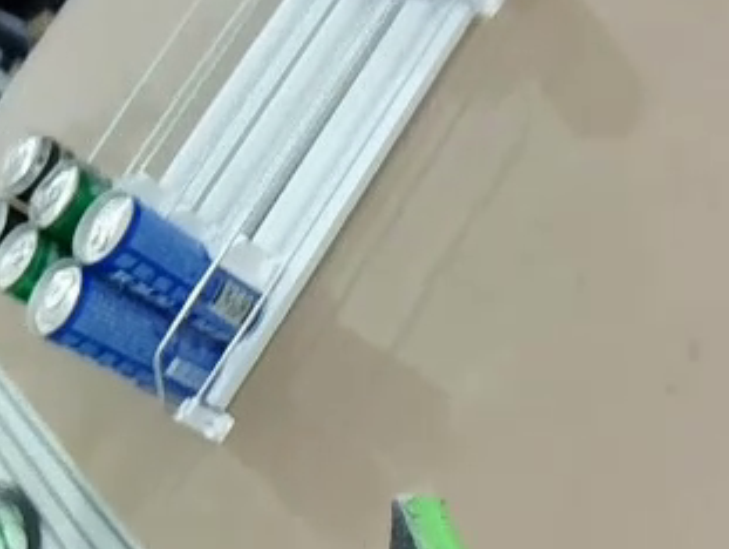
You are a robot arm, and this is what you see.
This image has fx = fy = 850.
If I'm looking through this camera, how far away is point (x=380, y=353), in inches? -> about 20.7 inches
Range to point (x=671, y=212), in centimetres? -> about 45.8 centimetres
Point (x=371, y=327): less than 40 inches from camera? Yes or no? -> yes
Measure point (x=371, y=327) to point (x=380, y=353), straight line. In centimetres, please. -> about 2.1 centimetres
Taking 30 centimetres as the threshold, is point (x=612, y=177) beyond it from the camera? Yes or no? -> yes
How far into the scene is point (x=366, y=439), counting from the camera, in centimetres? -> about 50.1 centimetres
